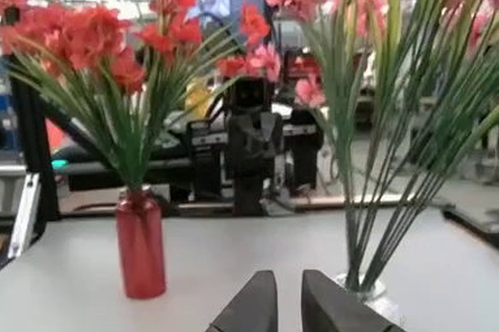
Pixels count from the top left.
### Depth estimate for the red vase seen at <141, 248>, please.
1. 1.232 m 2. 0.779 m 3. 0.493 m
3.

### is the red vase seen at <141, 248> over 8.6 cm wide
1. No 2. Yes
1.

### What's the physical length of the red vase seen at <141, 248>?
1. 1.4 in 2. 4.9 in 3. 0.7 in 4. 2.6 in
2.

